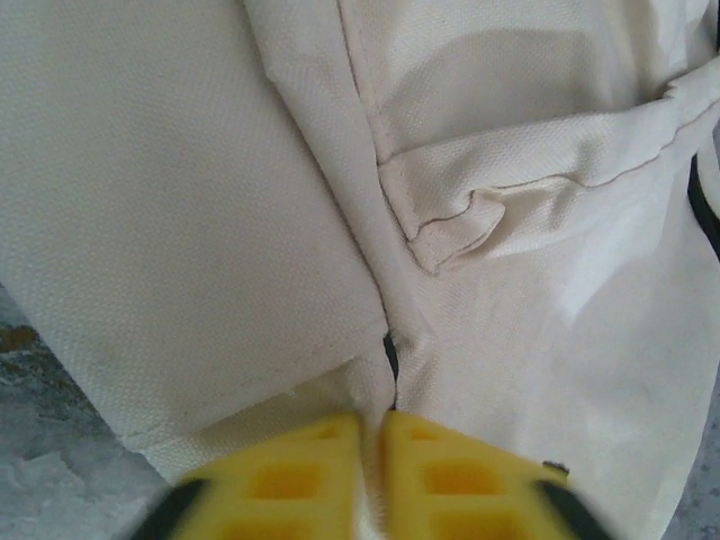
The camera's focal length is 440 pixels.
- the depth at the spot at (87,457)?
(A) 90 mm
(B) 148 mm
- A
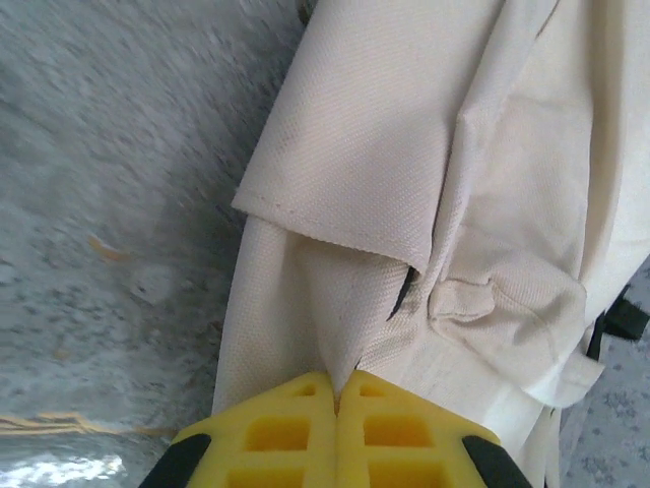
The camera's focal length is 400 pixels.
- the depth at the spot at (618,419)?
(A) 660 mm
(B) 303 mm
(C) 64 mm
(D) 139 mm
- A
